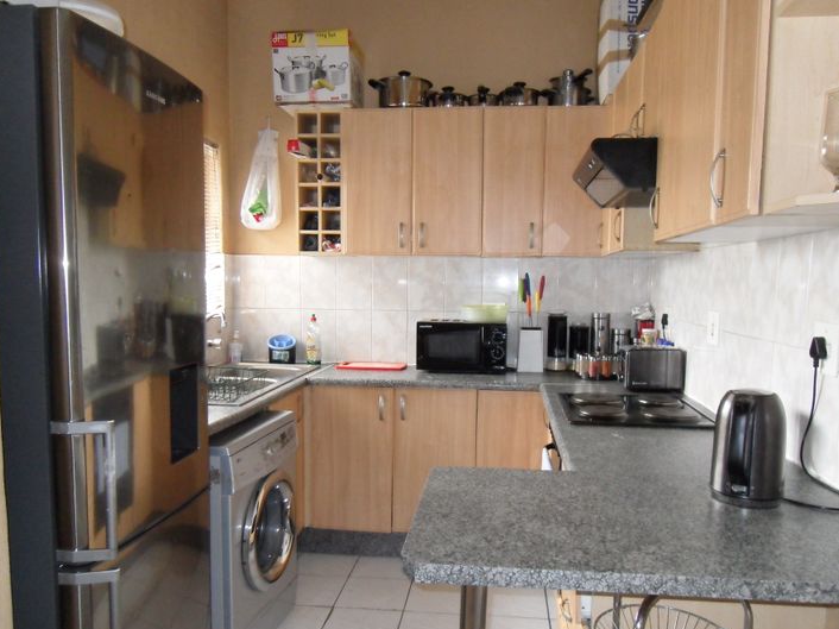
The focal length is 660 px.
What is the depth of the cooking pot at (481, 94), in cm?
339.1
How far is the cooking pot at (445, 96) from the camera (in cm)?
340.6
